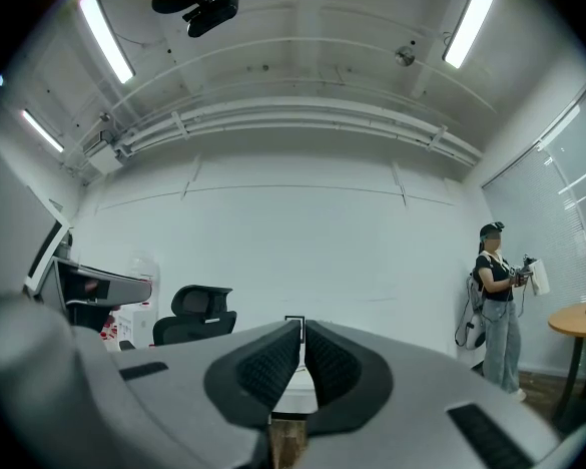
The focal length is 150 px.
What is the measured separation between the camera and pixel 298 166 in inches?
65.02

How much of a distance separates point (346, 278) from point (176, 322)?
116.7 centimetres

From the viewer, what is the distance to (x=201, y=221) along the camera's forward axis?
56.48 inches

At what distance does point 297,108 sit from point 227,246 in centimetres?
153.2

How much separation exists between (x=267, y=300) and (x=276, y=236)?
0.555 m

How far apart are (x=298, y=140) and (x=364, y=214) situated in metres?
1.305

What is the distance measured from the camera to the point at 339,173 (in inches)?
63.01

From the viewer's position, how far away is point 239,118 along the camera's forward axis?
1364 mm

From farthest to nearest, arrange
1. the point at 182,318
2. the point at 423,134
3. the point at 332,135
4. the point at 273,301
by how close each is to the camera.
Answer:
the point at 332,135, the point at 423,134, the point at 273,301, the point at 182,318

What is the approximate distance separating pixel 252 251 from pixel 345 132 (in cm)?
205.9

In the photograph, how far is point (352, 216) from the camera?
139.1 cm

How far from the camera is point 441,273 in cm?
113.1

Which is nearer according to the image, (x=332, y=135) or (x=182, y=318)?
(x=182, y=318)

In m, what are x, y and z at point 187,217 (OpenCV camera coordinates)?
(-1.132, -0.189, 1.461)

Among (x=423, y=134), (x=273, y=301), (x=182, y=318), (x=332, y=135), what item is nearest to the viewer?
(x=182, y=318)

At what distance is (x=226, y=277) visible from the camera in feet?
4.026

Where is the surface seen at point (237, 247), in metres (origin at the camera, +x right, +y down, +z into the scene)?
(-0.498, 0.110, 1.325)

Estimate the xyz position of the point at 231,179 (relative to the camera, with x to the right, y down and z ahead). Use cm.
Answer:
(-69.1, -62.0, 161.6)

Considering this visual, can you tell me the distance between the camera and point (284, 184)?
155.6 centimetres

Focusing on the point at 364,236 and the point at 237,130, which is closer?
the point at 364,236

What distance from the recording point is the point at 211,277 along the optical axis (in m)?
1.231

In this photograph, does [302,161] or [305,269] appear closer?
[305,269]

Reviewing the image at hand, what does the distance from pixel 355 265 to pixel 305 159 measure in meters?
1.302
